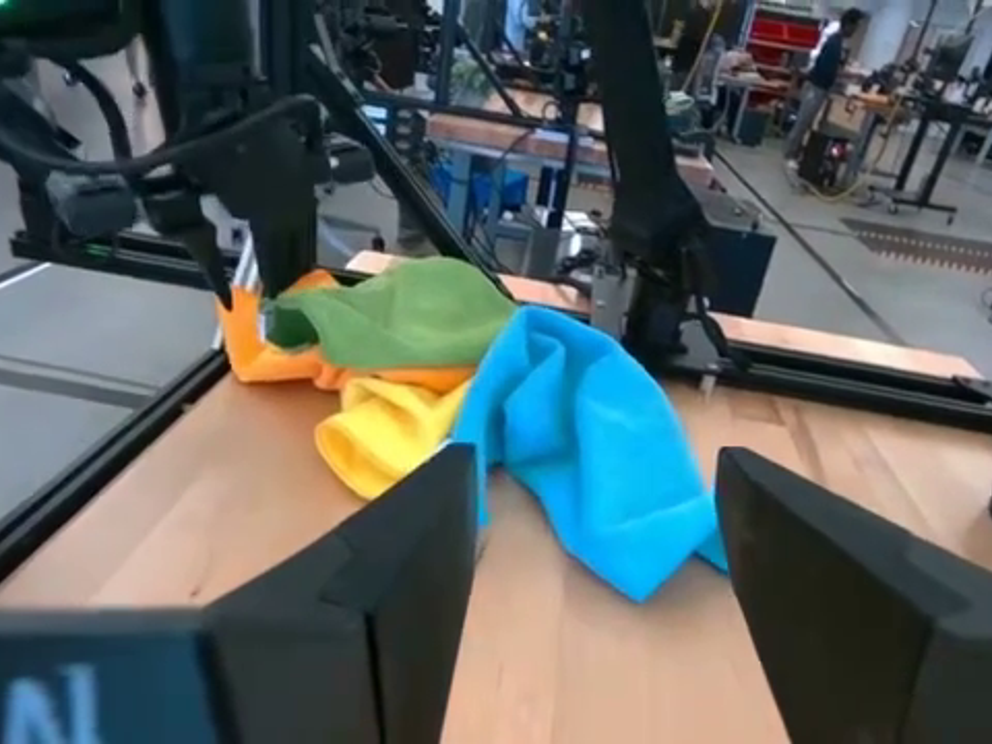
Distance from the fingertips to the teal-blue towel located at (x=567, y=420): 37.0 centimeters.
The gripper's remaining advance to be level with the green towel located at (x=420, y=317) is 40.7 centimeters.
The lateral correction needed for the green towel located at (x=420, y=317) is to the left.
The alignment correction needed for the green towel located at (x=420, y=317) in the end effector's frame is 9.7 centimeters to the left and 8.9 centimeters down.
